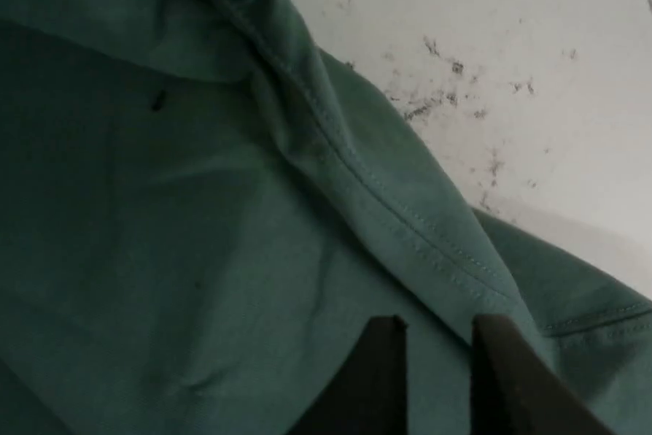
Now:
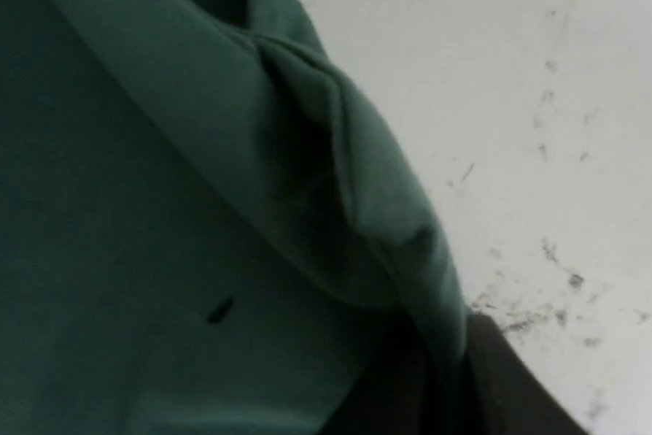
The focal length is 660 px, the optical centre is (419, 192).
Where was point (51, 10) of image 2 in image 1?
out of view
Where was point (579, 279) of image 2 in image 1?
[459, 66]
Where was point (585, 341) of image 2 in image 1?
[474, 114]
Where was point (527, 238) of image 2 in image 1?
[412, 40]
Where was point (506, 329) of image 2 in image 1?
[411, 115]
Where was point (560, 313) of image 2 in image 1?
[450, 95]
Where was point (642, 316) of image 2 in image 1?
[515, 87]
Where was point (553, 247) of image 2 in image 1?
[433, 44]
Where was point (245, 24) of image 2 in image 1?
out of view
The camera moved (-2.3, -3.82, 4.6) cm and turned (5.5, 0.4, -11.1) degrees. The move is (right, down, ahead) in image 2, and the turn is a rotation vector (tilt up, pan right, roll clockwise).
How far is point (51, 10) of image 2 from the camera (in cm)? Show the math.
Match in image 1: out of view, so can't triangulate
Depth: about 13.8 cm
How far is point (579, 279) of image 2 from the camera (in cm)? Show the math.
Match in image 1: (459, 66)
Lens distortion: small
With the camera's turn undone = (459, 66) rotated by (-5.5, -0.4, 11.1) degrees = (471, 140)
Parallax in y = 140 - 279 = -139 px
Pixels from centre = 140 - 192 = -52 px
Depth = (focal length * move down - pixels from centre * move ahead) / parallax = (660 * (-3.82) - (-52) * 4.6) / (-139) = (-2521.2 - (-239.2)) / (-139) = -2282 / (-139) = 16.4 cm
